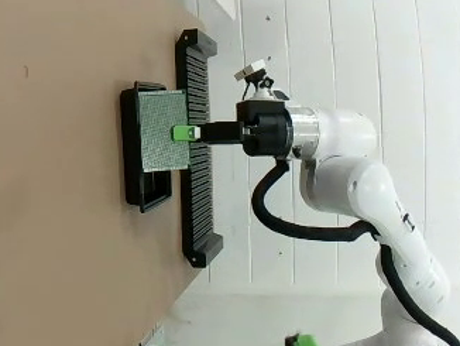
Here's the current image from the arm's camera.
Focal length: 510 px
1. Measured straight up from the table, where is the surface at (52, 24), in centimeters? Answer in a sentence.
Measured up from the table, the surface at (52, 24) is at 0.0 centimetres.
